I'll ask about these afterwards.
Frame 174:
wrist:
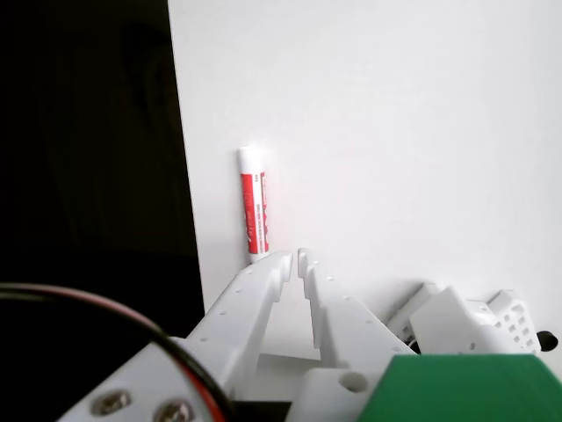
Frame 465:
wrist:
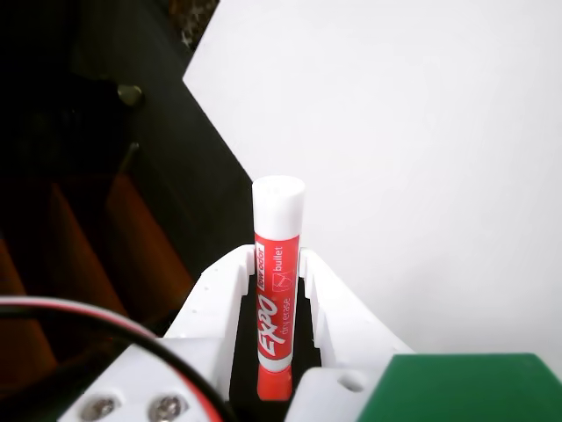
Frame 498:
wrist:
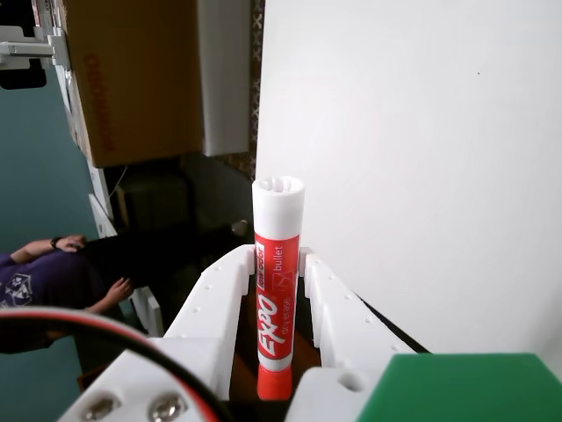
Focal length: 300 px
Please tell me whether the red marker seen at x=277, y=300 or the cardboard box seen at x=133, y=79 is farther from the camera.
cardboard box
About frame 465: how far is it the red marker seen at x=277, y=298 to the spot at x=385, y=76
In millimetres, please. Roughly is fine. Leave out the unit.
246
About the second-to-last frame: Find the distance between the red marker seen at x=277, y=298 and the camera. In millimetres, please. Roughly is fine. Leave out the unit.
146
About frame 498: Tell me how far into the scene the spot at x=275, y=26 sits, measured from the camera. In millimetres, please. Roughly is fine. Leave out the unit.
418
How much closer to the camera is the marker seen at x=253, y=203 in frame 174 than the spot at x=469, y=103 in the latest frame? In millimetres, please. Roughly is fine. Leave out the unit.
56
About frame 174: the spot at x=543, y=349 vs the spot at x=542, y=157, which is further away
spot at x=543, y=349
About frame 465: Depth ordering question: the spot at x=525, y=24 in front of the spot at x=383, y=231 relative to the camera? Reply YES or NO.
YES
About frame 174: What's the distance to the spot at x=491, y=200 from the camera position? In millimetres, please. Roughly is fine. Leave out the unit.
206
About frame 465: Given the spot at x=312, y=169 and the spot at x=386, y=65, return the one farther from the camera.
spot at x=312, y=169
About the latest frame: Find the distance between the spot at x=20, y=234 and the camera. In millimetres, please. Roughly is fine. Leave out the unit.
2405
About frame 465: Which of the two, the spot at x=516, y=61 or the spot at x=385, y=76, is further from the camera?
spot at x=385, y=76
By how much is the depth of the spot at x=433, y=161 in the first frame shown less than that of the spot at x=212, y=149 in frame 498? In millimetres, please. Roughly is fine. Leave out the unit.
566
